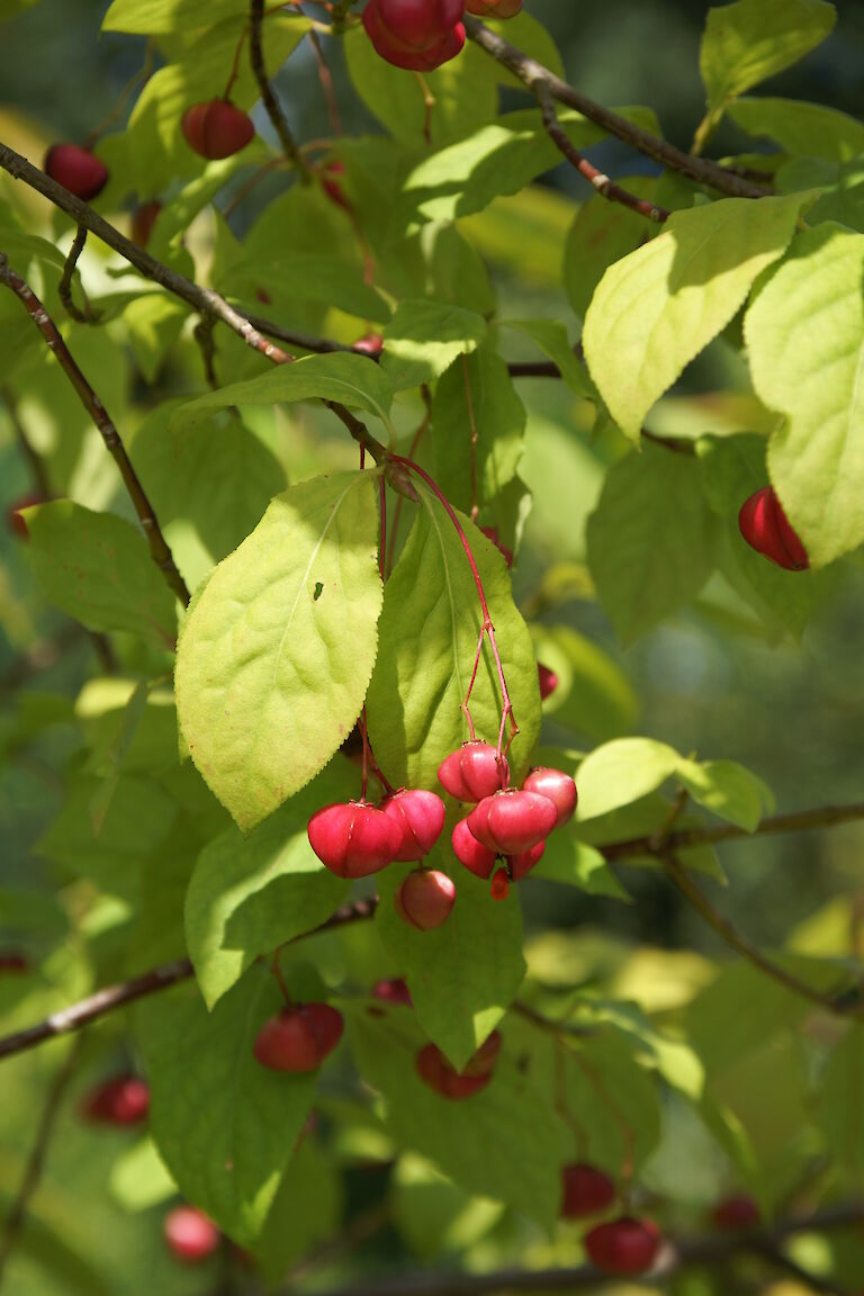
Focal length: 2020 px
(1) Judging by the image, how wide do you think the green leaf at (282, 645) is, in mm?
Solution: 31
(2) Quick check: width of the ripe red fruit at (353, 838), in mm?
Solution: 16
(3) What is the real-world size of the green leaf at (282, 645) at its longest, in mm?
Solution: 57
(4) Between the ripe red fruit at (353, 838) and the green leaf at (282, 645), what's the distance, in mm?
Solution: 40
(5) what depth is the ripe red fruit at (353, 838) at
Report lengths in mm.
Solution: 344
